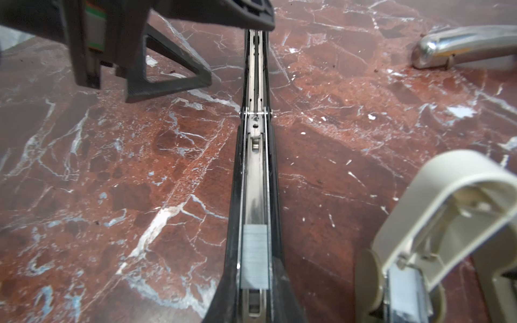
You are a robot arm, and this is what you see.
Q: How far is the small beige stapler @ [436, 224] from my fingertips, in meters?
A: 0.084 m
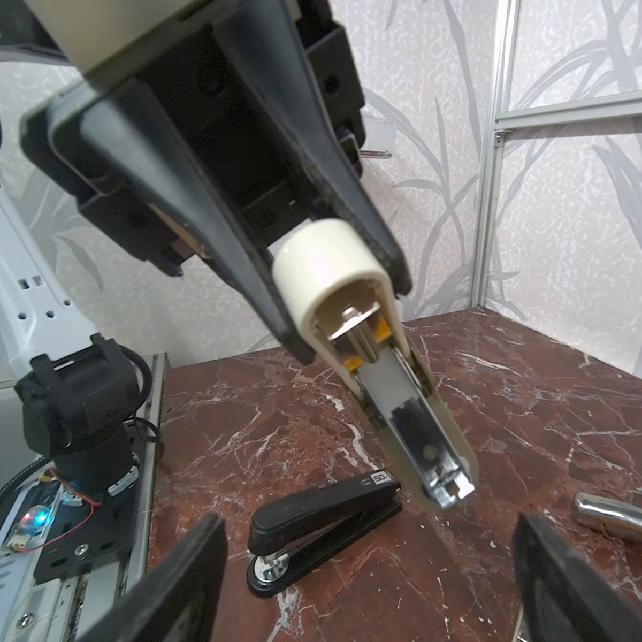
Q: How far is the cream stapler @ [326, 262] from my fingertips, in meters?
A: 0.066 m
